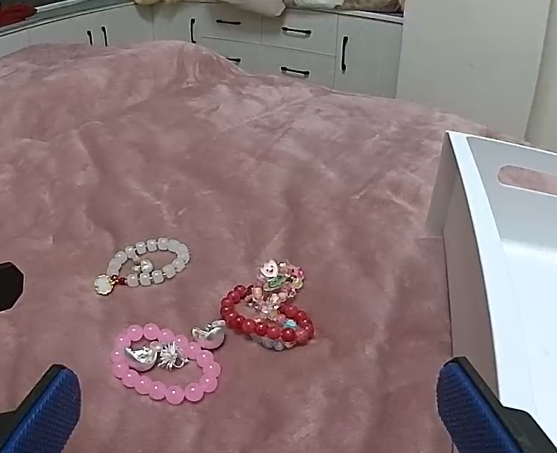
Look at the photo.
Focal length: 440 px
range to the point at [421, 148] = 51.4 cm
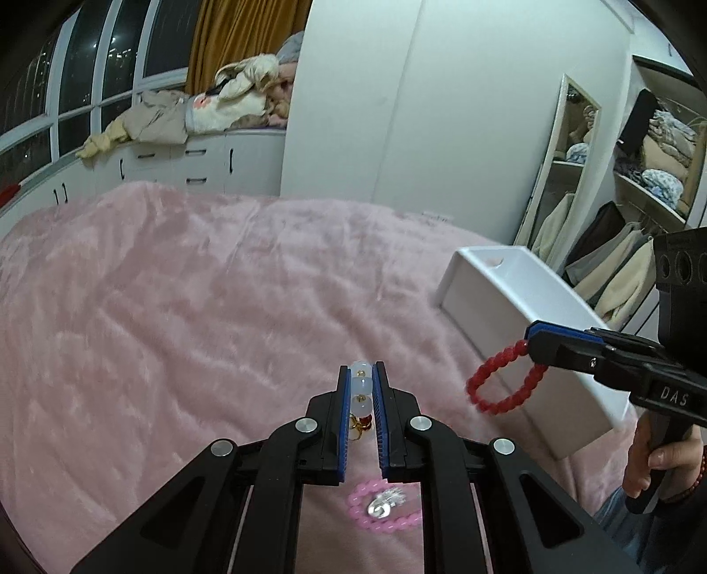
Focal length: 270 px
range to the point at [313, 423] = 7.8 cm
